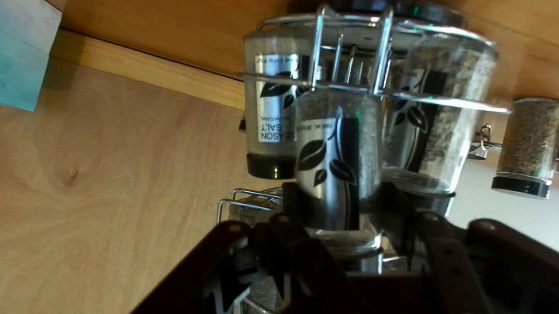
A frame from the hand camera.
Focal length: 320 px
* **distance from camera to the surface at (115, 181):** 46.6 cm
* **camera-to-surface at (67, 226) distance:** 46.0 cm
* **which nearer the surface at (1, 254) or the surface at (278, 43):** the surface at (278, 43)
* **the surface at (198, 119) camera range:** 48.2 cm
* **the surface at (150, 140) distance to camera:** 47.1 cm
* **range to the surface at (538, 283):** 9.7 cm
